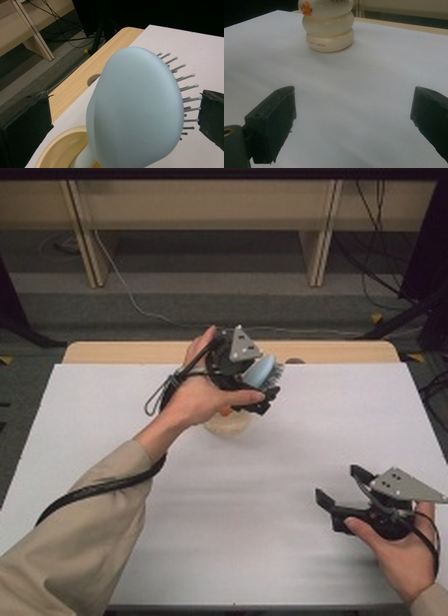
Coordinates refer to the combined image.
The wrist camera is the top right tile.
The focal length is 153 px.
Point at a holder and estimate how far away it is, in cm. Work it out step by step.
Location: (329, 31)
Endpoints: (303, 26), (352, 26)
Size in pixels = 352 - 303 = 49 px
Real size ~ 9.3 cm
Depth = focal length * real size / size in pixels = 153 * 9.3 / 49 = 29.0 cm
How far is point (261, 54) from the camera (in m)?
0.321
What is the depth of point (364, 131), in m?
0.168
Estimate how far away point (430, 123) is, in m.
0.082
